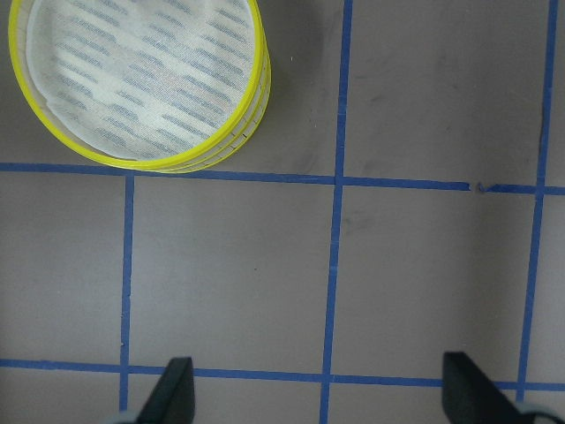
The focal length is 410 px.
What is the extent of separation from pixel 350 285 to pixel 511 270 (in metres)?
0.193

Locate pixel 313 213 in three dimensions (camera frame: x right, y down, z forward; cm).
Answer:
(3.1, 0.5, 48.0)

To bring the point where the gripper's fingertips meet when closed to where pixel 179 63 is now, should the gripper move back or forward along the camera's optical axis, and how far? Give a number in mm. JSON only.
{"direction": "forward", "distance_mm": 225}

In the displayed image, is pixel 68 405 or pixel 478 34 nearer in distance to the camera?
pixel 478 34

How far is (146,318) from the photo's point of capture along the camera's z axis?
0.490 metres

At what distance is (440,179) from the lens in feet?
1.566

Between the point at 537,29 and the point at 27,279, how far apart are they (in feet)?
2.177

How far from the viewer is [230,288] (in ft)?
1.597

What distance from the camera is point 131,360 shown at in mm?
494

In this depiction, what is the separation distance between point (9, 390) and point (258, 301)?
0.327 meters

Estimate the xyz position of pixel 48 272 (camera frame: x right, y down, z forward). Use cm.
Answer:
(-28.5, 7.5, 48.5)

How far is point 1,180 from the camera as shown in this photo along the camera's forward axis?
0.477m

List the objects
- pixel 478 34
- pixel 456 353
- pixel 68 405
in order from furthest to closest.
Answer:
pixel 68 405
pixel 478 34
pixel 456 353

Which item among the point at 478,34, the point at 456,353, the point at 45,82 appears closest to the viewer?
the point at 456,353

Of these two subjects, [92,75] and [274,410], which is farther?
[274,410]

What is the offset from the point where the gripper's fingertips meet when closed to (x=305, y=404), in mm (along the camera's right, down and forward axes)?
(11, 178, 338)

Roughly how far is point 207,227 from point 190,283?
70 mm

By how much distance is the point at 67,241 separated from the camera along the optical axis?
0.483 metres

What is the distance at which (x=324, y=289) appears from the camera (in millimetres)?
487

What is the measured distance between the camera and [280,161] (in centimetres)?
47.6

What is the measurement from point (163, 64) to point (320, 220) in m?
0.236

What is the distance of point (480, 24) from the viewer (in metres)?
0.464

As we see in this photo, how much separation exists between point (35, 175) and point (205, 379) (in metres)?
0.315

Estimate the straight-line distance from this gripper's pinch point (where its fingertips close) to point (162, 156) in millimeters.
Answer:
285

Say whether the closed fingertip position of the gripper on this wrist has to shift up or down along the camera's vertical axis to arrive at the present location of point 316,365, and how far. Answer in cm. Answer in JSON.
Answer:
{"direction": "down", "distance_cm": 12.9}

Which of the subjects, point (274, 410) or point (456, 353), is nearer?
point (456, 353)

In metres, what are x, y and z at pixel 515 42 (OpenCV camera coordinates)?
(0.260, -0.191, 0.465)
